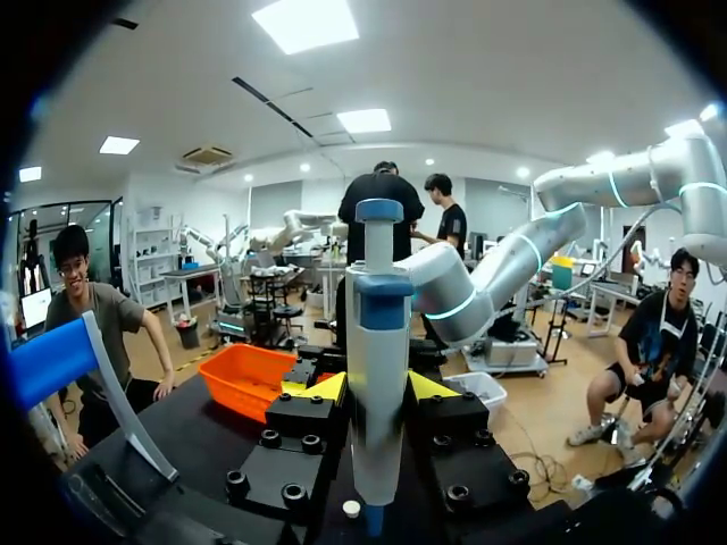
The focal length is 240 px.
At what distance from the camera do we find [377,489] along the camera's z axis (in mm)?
90

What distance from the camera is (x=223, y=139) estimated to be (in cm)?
245.3

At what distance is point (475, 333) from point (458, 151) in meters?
3.689

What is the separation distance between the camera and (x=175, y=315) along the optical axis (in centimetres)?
278.7

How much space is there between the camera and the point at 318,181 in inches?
204.30

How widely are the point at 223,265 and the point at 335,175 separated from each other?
345.3cm

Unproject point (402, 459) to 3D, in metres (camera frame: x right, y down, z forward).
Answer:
(0.046, 0.288, 0.318)

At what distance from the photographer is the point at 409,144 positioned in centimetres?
312.5

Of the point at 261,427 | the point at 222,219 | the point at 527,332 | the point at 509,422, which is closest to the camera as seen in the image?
the point at 261,427

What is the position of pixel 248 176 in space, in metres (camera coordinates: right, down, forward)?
(-2.787, -2.366, 4.413)

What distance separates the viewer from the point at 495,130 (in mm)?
2384

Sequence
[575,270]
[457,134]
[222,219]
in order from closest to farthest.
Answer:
[457,134], [575,270], [222,219]

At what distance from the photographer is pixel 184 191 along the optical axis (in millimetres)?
3596

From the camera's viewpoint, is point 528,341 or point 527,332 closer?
point 528,341

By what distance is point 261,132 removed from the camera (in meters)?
2.550

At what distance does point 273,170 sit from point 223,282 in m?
2.876

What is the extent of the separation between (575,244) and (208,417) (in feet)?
20.088

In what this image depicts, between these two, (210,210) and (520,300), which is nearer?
(520,300)

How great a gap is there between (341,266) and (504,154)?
2.993 m

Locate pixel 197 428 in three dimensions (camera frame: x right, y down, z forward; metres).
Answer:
(-0.346, 0.283, 0.309)

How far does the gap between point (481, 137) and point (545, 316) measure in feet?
9.763

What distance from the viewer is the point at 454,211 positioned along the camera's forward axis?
1.618 metres

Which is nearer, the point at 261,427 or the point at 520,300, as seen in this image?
the point at 261,427
